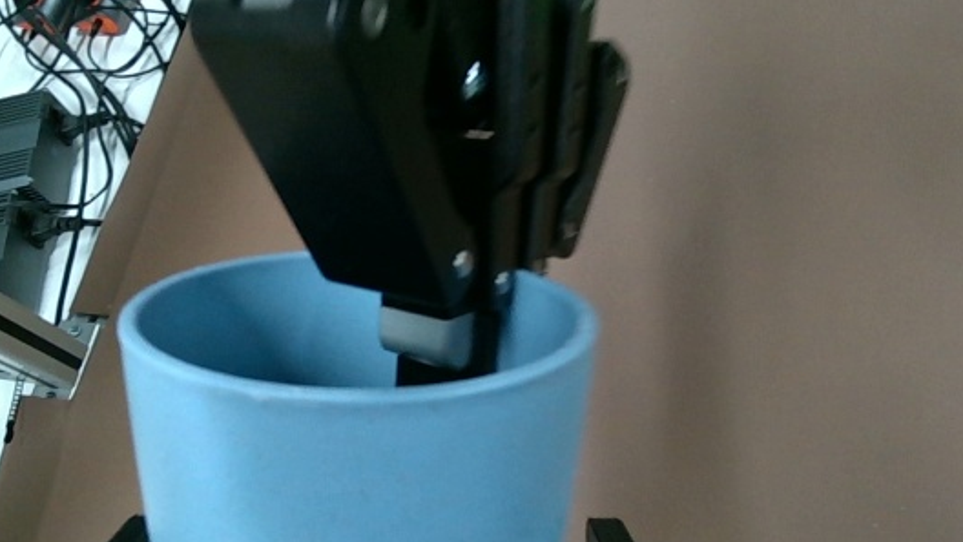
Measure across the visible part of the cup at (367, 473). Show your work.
Actual span ≈ 7.7 cm
Edge pixels: (139, 473), (573, 473)
Span in the image = 573 − 139 = 434 px
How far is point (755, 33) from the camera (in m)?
0.618
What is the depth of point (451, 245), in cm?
14.8
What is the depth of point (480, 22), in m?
0.144
